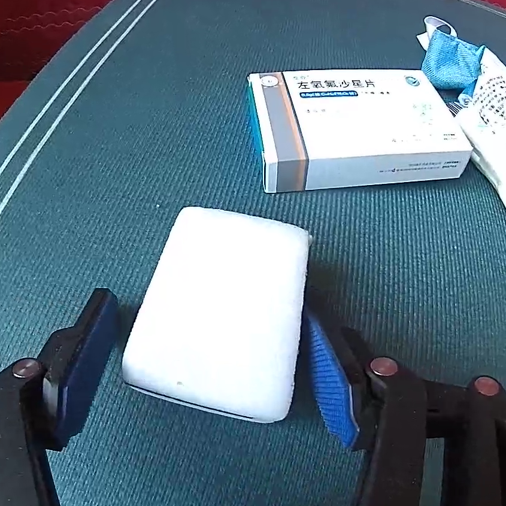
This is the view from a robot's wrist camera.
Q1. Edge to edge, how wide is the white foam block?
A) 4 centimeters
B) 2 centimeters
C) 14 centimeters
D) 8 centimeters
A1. A

